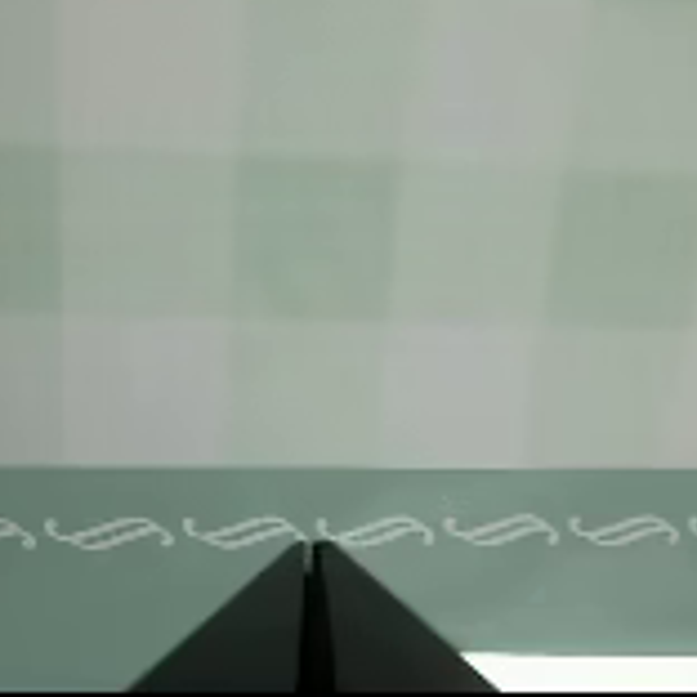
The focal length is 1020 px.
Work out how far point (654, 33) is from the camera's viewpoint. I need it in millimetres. Along the camera's viewing axis, point (654, 33) is 262 mm out.
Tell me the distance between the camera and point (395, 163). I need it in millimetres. The photo places point (395, 163) at a depth of 261 mm.
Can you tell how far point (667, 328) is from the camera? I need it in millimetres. Along the camera's viewing axis, point (667, 328) is 289 mm out.
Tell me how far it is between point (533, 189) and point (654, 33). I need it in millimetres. Measured point to point, point (533, 189) and point (654, 33) are 48 mm apart.
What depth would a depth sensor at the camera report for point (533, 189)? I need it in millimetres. The depth of point (533, 189) is 270 mm.
